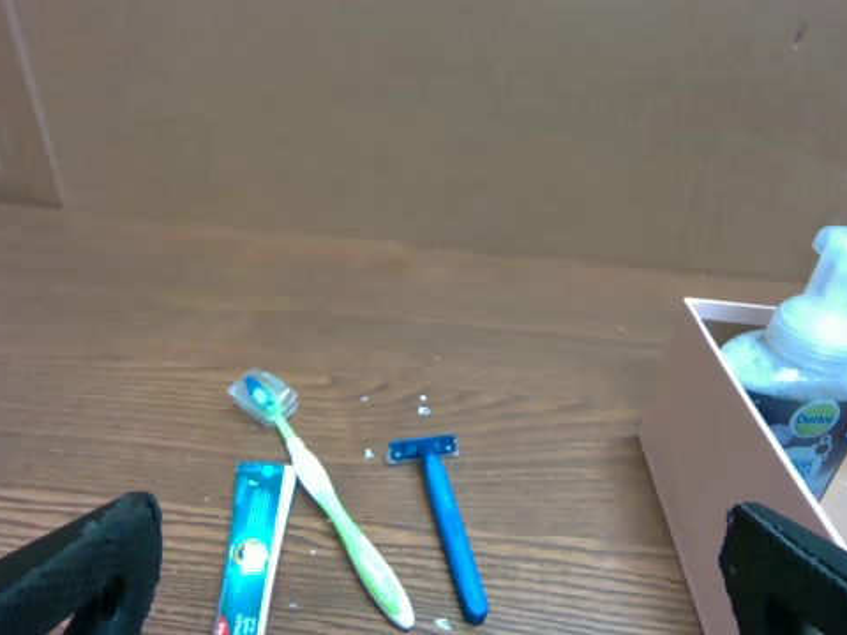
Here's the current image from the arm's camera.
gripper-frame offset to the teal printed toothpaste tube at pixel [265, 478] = Left by 9.6 cm, down by 13.7 cm, forward by 16.4 cm
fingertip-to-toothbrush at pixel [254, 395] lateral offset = Left by 11.7 cm
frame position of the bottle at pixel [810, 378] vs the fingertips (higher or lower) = Higher
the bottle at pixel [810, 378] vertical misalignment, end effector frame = Down by 7.1 cm
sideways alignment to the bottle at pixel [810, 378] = Right by 17.2 cm
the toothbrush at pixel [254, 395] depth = 34.8 cm
